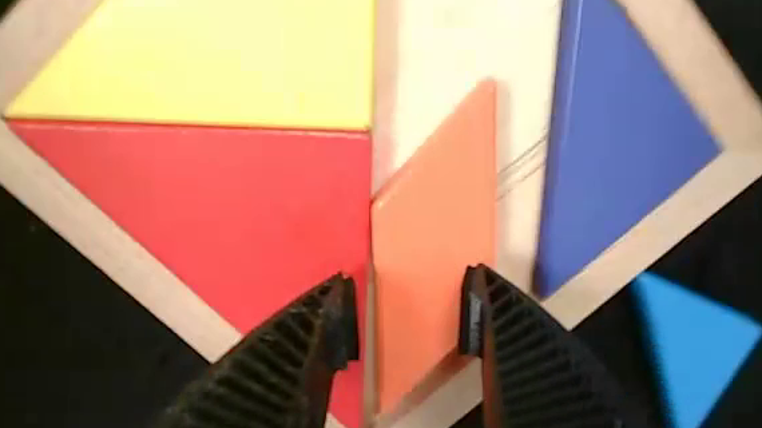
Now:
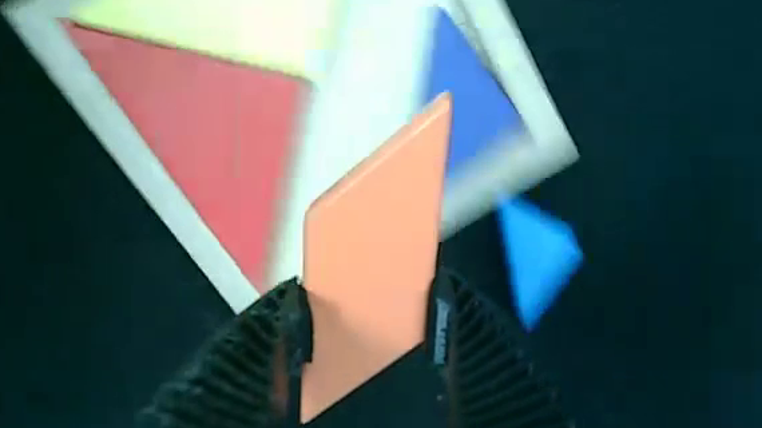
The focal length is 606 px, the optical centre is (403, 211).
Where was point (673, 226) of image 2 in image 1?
out of view
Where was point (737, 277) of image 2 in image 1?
out of view
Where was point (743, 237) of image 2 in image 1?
out of view
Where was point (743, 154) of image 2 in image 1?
out of view
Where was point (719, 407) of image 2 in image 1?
out of view
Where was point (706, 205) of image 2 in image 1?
out of view
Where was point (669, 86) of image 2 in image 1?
out of view
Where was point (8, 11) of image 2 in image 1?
out of view
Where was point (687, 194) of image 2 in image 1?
out of view
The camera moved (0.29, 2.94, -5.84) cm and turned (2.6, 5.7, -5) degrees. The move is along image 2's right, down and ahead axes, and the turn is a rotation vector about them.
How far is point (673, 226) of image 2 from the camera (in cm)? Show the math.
Same point in image 1: out of view, so can't triangulate
Depth ≈ 21.4 cm
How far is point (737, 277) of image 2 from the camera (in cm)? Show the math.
Same point in image 1: out of view, so can't triangulate
Depth ≈ 22.3 cm
